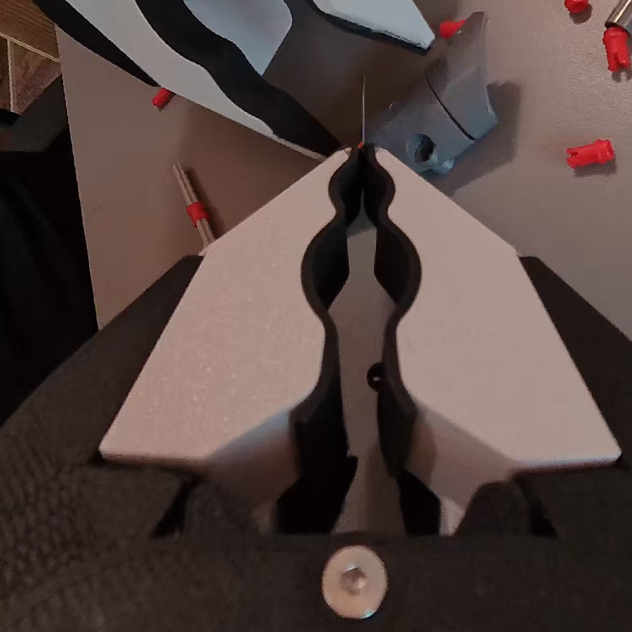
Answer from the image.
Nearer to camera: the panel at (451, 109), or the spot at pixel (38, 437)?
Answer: The spot at pixel (38, 437)
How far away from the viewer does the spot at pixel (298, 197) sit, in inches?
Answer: ~4.2 inches
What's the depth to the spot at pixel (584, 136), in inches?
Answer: ~4.9 inches
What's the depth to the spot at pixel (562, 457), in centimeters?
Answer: ~6.7 centimeters
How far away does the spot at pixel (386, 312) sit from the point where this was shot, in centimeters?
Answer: ~15.9 centimeters
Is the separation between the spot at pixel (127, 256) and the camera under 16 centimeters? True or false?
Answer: False
